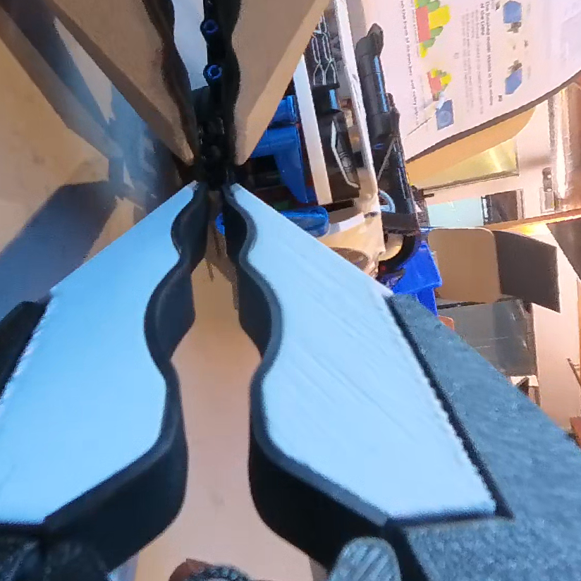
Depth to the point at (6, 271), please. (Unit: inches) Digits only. 4.1
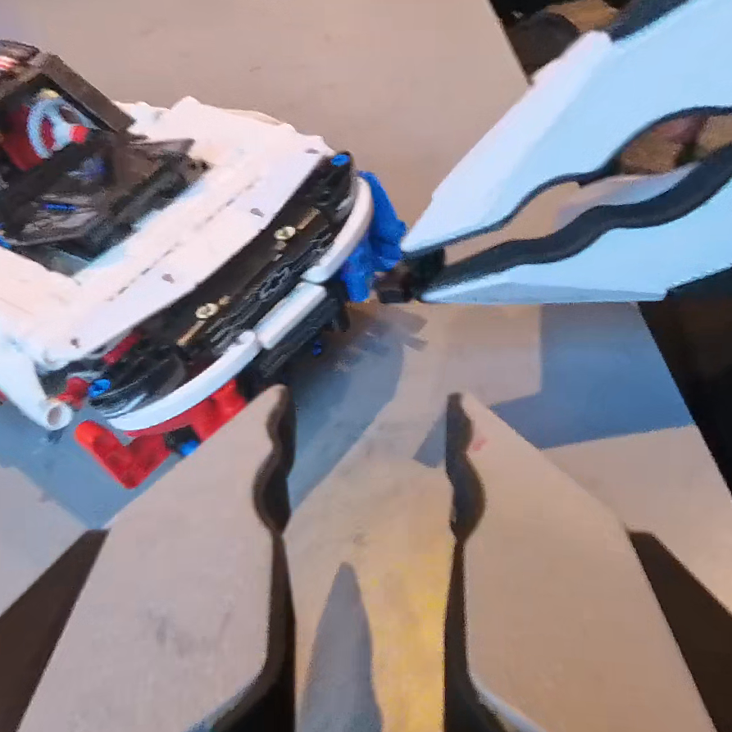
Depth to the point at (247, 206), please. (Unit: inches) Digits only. 7.5
